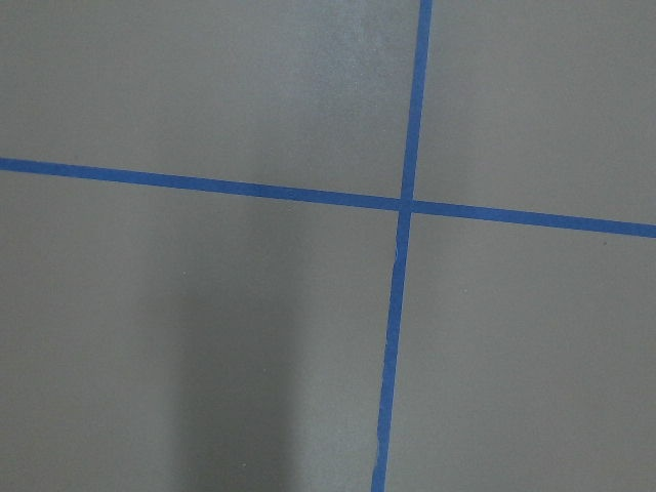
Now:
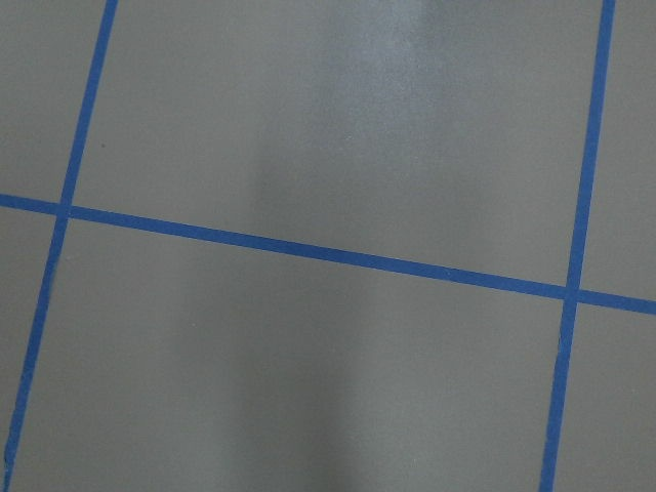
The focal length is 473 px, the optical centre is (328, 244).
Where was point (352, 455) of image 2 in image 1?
[206, 369]
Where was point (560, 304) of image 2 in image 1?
[395, 215]
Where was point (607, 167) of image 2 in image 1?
[434, 85]
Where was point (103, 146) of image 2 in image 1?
out of view
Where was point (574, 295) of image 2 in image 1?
[408, 206]
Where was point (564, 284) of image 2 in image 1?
[398, 196]
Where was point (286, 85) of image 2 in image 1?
[129, 22]
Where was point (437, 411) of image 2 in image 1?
[284, 322]
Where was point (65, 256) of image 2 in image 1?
out of view
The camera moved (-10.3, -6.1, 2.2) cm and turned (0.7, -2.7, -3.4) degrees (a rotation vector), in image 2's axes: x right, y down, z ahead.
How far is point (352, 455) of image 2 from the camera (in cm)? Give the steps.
Match in image 1: (206, 369)
Lens distortion: small
Without the rotation = (206, 369) rotated by (-0.7, 2.7, 3.4) degrees = (222, 367)
Shift in x = 222 - 352 = -130 px
Pixels from centre = 222 - 328 = -106 px
Depth = (focal length * move right - pixels from centre * move ahead) / shift = (473 * (-10.3) - (-106) * 2.2) / (-130) = (-4871.9 - (-233.2)) / (-130) = -4638.7 / (-130) = 35.7 cm
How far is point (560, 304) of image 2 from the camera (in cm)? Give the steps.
Match in image 1: (395, 215)
Lens distortion: small
Without the rotation = (395, 215) rotated by (-0.7, 2.7, 3.4) degrees = (419, 225)
Shift in x = 419 - 560 = -141 px
Pixels from centre = 419 - 328 = 91 px
Depth = (focal length * move right - pixels from centre * move ahead) / shift = (473 * (-10.3) - 91 * 2.2) / (-141) = (-4871.9 - 200.2) / (-141) = -5072.1 / (-141) = 36.0 cm
